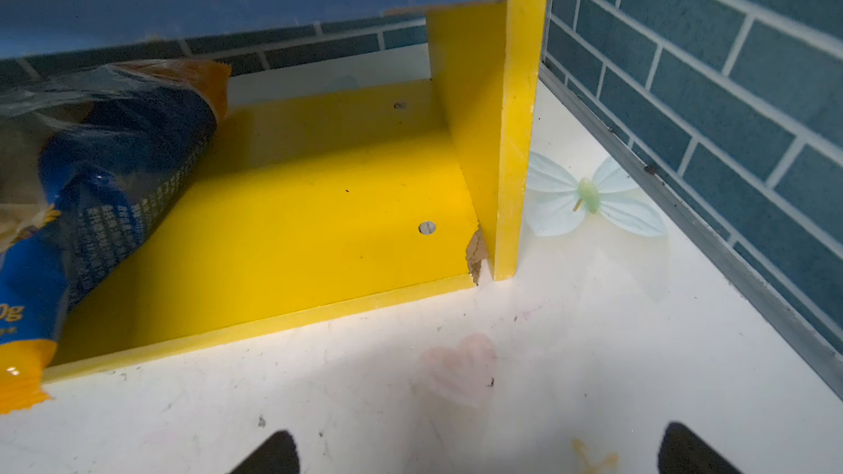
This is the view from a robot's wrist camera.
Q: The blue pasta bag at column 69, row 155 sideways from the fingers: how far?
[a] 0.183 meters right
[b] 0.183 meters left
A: b
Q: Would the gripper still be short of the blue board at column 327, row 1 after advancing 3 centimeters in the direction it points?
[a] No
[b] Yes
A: b
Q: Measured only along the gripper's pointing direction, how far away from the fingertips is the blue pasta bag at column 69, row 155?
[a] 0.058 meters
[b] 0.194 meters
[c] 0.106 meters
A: c
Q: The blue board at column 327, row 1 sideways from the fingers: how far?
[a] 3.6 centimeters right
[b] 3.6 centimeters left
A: b
